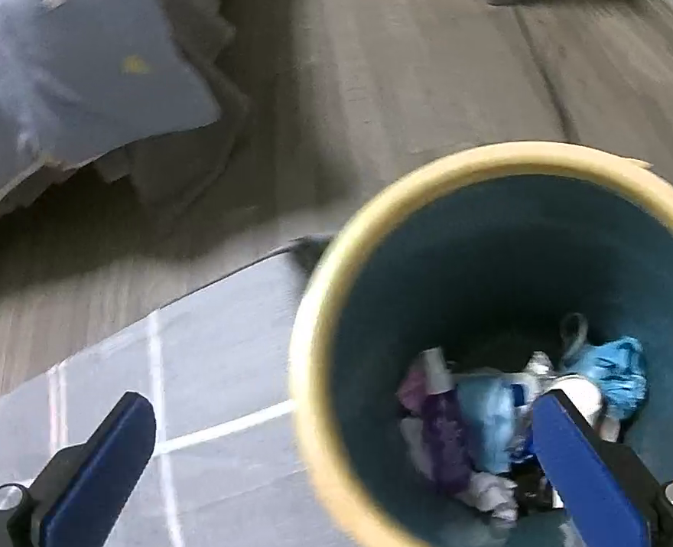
Q1. Quick one: pixel x=56, y=346 nearer the lens than the rug seen at x=212, y=534? Yes or no?
A1. No.

Q2. Is the purple spray bottle seen at x=441, y=427 or pixel x=505, y=95 the nearer one?
A2. That's the purple spray bottle seen at x=441, y=427.

Q3. camera to pixel x=404, y=232 distance pls
(in centimetres)
A3. 29.2 cm.

Q4. Pixel x=274, y=145: less than 160 cm from camera? Yes or no?
A4. Yes.

